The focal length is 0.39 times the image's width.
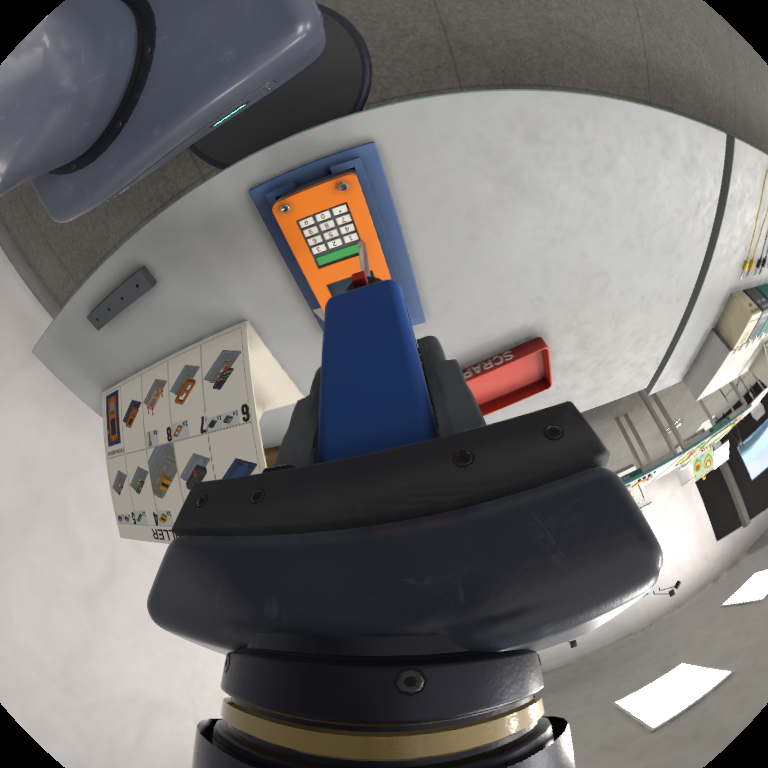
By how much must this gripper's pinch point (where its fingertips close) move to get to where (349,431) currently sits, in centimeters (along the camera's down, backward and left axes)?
(2.5, 5.7, 0.9)

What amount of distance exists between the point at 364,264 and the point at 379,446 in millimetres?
155

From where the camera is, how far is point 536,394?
0.59 m

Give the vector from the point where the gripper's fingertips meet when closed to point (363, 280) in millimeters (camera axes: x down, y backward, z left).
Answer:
(-48, -4, 9)

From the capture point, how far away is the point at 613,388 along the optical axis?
0.62 meters

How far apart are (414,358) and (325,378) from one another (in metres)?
0.04

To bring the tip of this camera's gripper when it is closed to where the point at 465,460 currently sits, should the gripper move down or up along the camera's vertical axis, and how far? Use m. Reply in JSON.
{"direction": "down", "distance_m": 0.025}

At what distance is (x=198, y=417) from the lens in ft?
1.21

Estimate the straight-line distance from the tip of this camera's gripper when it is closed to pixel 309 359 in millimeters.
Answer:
320

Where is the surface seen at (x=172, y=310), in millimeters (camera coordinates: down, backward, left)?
(-105, -347, 301)

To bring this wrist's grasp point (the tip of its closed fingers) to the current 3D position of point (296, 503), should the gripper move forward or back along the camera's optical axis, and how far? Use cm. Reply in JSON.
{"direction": "back", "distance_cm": 9.3}

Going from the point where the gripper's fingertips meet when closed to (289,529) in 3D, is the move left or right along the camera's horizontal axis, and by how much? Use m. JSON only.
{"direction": "left", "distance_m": 0.018}

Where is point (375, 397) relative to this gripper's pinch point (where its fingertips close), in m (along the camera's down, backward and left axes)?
(0.014, 0.051, 0.001)

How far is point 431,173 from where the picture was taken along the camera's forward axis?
0.26 m

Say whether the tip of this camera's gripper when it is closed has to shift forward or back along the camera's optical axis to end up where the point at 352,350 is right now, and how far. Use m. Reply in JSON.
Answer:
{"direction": "back", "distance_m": 0.033}

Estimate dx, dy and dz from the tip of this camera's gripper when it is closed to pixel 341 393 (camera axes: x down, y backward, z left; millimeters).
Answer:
(12, 46, 14)

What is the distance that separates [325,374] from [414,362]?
1.42 inches

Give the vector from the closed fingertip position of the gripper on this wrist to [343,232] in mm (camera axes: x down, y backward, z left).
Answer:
(-137, -108, 37)

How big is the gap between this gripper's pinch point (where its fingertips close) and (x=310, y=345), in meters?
0.30

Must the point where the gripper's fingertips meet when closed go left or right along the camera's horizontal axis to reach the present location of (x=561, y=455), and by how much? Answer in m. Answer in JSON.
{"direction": "right", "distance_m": 0.037}
